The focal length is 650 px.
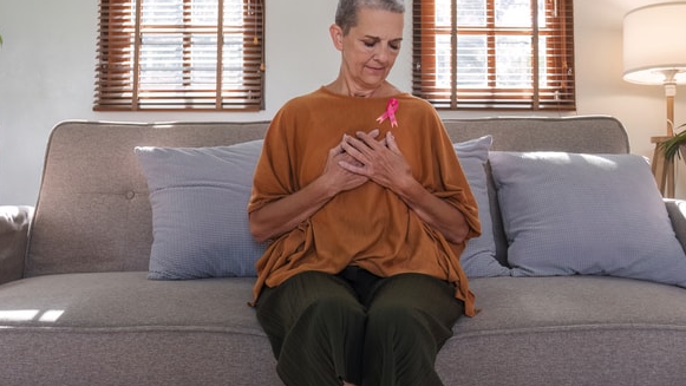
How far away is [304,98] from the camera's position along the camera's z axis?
5.17ft

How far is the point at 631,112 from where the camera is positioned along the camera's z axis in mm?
3599

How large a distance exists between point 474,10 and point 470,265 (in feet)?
7.23

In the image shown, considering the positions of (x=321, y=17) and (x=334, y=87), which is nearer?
(x=334, y=87)

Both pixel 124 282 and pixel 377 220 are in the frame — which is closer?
pixel 377 220

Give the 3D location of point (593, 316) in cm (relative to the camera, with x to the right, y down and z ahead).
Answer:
(55, 27, 143)

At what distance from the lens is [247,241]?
182 centimetres

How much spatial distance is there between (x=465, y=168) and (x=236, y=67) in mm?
2027

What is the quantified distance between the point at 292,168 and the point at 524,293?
2.10 feet

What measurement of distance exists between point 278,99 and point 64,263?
1.82 m

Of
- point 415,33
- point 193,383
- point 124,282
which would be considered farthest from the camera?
point 415,33

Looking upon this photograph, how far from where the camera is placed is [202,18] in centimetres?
363

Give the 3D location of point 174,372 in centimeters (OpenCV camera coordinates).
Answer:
(-36, 39, 143)

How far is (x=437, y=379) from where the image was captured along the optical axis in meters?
1.18

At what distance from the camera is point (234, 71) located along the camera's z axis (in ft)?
11.8

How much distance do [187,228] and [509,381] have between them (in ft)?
3.09

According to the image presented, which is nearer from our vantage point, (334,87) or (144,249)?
(334,87)

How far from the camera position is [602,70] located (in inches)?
142

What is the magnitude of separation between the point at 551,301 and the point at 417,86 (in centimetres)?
225

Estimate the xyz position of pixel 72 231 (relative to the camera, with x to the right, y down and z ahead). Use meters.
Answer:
(-0.83, 0.12, 2.03)

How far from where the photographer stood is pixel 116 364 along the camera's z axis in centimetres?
143

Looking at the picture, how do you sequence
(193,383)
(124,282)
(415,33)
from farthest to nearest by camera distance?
(415,33), (124,282), (193,383)

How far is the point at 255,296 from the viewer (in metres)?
1.48
